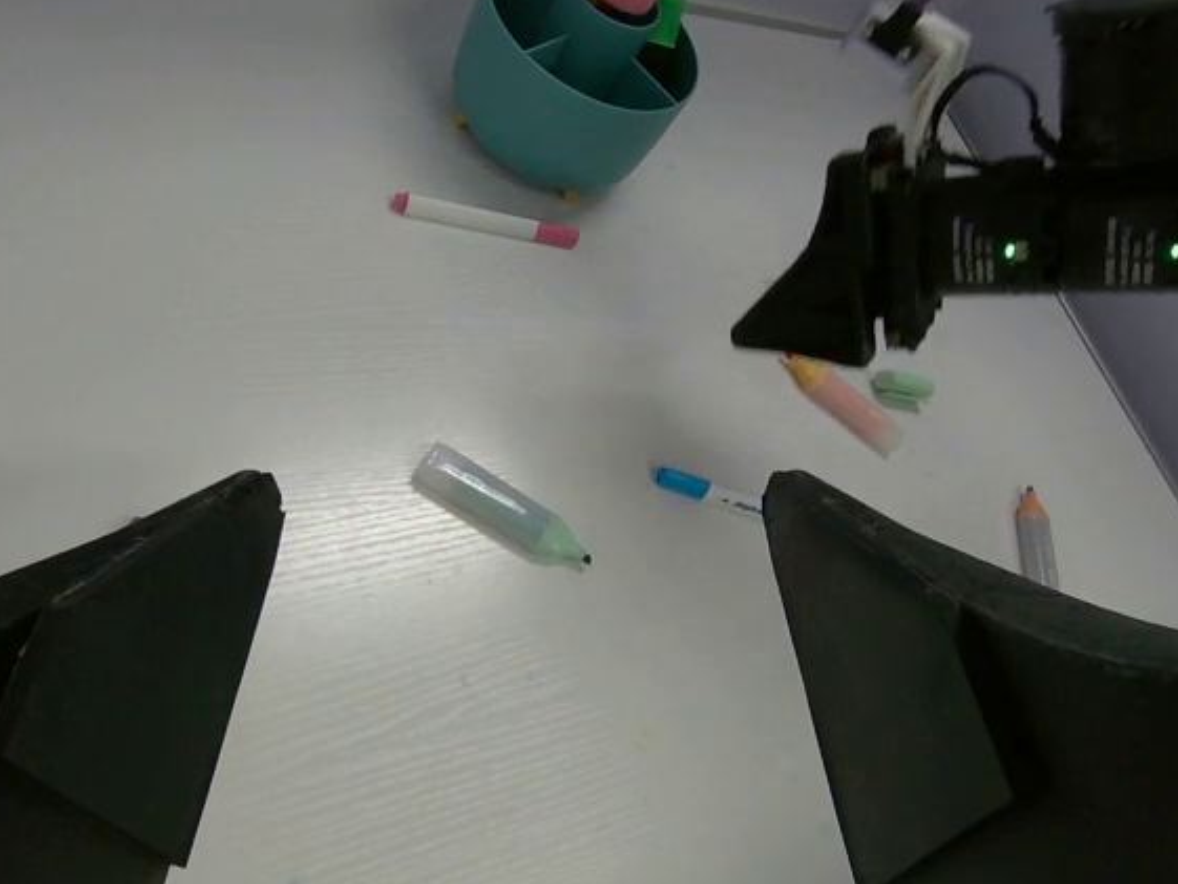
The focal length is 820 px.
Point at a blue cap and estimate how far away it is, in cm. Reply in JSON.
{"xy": [675, 479], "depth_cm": 47.4}
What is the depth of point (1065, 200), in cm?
33.3
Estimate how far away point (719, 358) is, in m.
0.547
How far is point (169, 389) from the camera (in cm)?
38.6
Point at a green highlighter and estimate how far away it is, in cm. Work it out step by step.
Position in the image: (897, 389)
Opposite edges: (873, 387), (931, 395)
Apparent span = sqrt((931 - 873)^2 + (395 - 387)^2) = 59 px
Real span: about 4.5 cm
Distance = focal length * real span / apparent span = 820 * 4.5 / 59 = 62.5 cm
